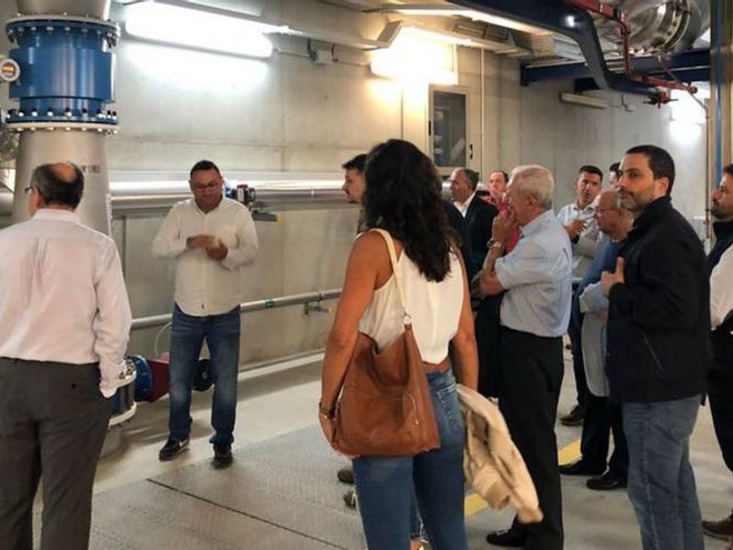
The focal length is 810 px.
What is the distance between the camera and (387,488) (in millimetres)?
1961

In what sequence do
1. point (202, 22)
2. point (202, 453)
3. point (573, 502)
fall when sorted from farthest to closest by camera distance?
point (202, 22) > point (202, 453) > point (573, 502)

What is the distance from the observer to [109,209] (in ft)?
13.0

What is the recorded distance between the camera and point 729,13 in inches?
246

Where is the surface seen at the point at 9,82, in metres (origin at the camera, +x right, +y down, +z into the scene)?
(-1.63, -0.88, 3.68)

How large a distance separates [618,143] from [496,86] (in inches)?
111

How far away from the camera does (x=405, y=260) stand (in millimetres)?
2003

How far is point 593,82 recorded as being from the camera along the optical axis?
33.0ft

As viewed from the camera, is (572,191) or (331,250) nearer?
(331,250)

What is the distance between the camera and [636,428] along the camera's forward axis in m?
2.45

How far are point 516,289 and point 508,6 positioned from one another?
9.66 ft

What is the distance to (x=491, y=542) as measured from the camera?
317cm

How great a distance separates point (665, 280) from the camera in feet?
7.76

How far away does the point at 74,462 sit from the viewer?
8.33ft

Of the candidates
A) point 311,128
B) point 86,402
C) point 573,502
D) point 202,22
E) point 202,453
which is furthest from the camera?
point 311,128

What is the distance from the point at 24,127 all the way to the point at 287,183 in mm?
2372

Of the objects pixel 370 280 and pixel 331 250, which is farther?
pixel 331 250

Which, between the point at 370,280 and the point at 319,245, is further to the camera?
the point at 319,245

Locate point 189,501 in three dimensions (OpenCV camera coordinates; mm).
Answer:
(-797, 1019, 3627)

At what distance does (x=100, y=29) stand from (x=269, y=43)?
2.65m

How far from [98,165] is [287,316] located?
3.04 m

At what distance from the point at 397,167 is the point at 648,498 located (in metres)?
1.29

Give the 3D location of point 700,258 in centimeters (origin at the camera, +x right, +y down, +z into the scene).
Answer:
(100, -5, 243)
